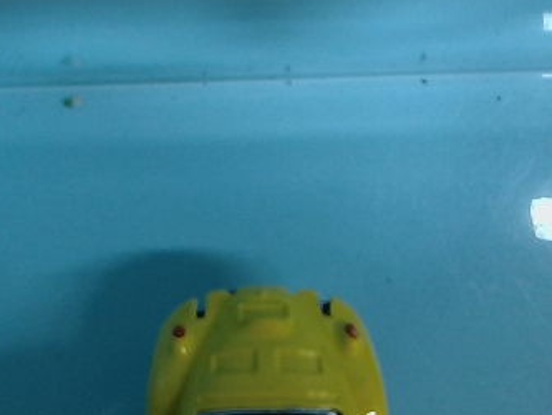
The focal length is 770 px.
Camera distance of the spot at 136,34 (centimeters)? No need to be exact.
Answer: Approximately 12 cm.
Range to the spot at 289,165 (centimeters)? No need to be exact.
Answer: That's 18 cm.
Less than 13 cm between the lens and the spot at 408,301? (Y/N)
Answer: N
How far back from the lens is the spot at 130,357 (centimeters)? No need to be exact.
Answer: Somewhere near 19 cm.
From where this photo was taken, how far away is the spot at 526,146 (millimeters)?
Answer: The spot at 526,146 sits about 187 mm away.
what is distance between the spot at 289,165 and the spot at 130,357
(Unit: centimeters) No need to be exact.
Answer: They're about 6 cm apart.
